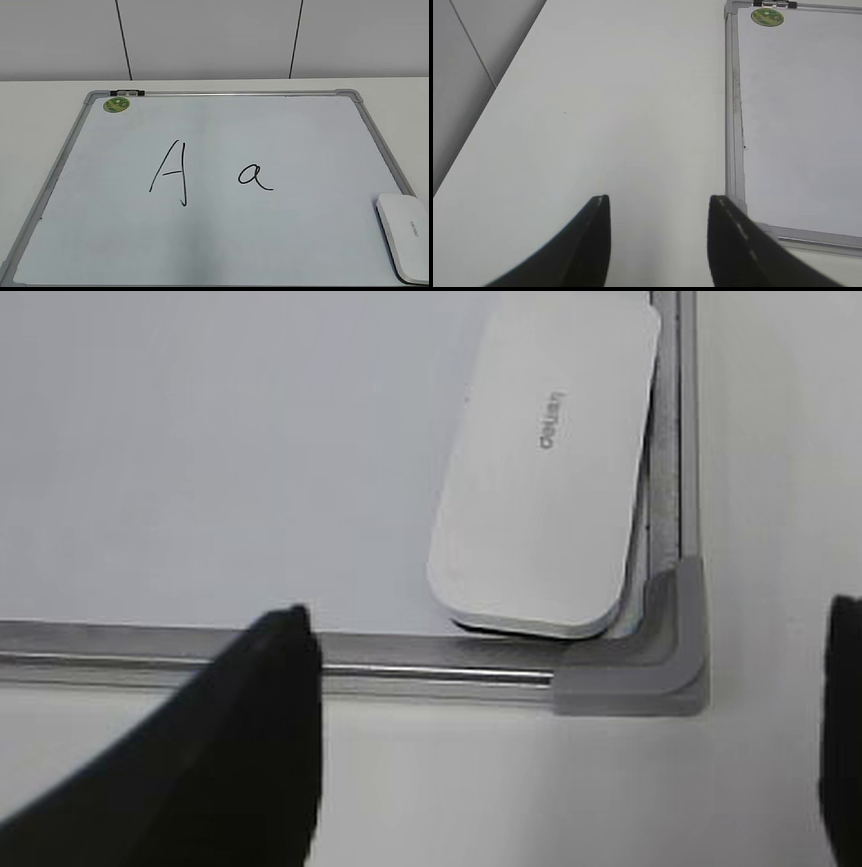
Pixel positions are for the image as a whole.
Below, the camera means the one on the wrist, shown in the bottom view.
- What's the remaining forward stroke to the eraser at [543, 459] in centimetres?
- Roughly 23.0 centimeters.
- What side-to-side motion aligns the claw with the eraser at [543, 459] in centimetres?
- Roughly 0.3 centimeters left for the eraser at [543, 459].
